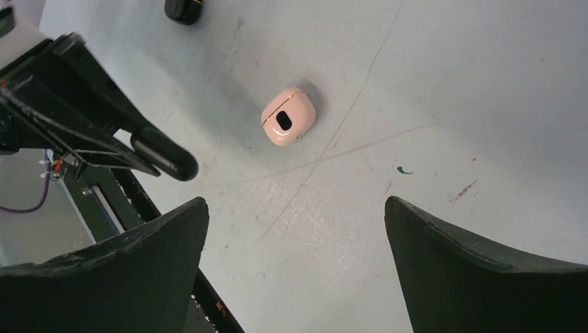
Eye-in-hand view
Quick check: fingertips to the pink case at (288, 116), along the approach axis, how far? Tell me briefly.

About 5.0 inches along the axis.

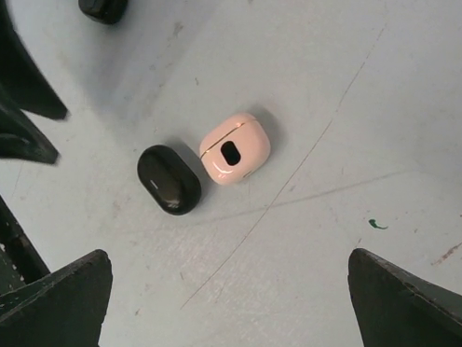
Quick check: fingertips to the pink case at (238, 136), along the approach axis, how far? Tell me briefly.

About 5.8 inches along the axis.

